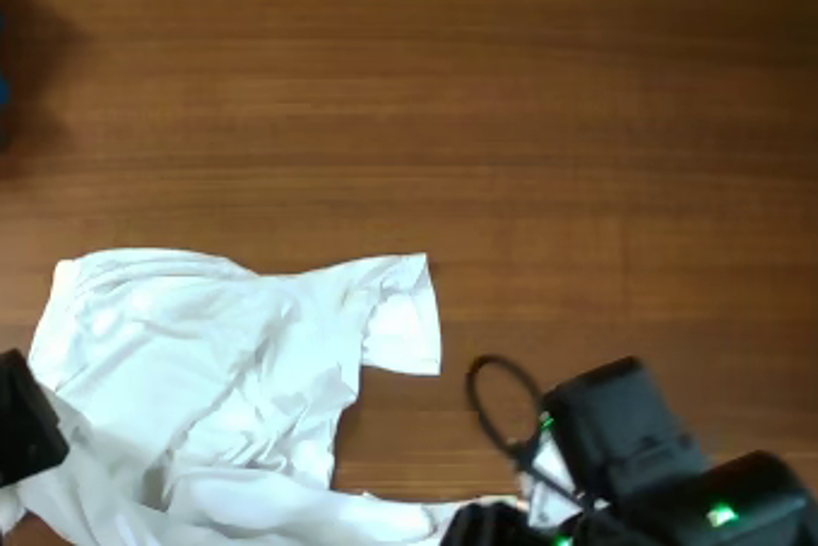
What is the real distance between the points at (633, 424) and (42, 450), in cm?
31.6
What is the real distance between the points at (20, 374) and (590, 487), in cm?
31.4
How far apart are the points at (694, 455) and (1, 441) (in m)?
0.365
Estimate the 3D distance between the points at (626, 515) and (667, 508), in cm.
3.5
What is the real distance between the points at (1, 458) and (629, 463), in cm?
33.0
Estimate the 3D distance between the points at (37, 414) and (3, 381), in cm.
2.6
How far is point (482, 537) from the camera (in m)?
0.676
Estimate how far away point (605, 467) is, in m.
0.587
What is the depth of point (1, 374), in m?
0.592
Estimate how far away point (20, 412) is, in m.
0.599
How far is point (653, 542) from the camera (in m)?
0.512
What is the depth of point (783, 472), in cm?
51.1
